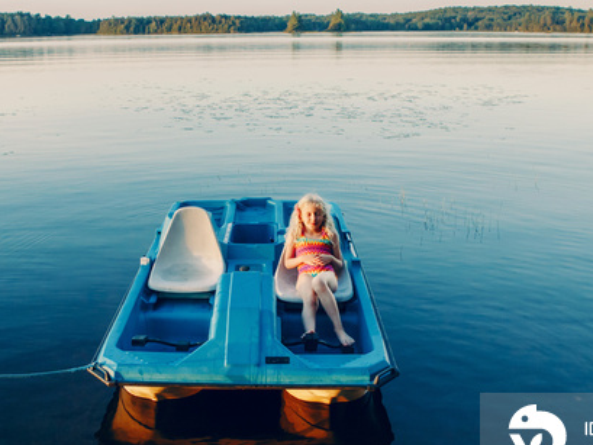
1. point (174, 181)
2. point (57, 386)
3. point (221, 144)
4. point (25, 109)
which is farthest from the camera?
point (25, 109)

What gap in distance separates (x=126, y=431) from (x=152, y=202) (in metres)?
8.11

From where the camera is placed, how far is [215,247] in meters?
8.27

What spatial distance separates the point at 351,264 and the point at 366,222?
180 inches

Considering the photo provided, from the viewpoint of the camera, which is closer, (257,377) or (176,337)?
(257,377)

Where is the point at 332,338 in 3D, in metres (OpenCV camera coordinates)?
(0.40, 1.32, 7.43)

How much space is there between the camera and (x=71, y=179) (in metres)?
15.7

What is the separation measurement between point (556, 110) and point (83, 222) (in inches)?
799

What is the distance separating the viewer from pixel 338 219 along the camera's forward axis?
32.4 feet

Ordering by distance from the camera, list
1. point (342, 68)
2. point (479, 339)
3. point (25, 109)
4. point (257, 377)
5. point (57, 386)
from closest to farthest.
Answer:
point (257, 377) → point (57, 386) → point (479, 339) → point (25, 109) → point (342, 68)

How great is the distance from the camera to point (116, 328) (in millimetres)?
6546

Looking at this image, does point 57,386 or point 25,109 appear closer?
point 57,386

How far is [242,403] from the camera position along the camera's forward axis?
22.1ft

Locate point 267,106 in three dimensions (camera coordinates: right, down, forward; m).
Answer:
(-1.25, -4.88, 27.22)

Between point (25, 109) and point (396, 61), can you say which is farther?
point (396, 61)

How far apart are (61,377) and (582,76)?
39.8m

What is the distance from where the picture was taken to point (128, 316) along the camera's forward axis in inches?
269

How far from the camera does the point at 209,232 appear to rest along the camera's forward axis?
843 centimetres

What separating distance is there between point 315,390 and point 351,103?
75.7 ft

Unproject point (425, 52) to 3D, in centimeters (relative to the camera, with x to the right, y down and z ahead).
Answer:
(1357, -1800, 6988)

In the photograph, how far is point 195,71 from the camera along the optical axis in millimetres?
44844

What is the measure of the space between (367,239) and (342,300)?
4494 mm

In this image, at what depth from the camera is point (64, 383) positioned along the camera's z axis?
7.08 m
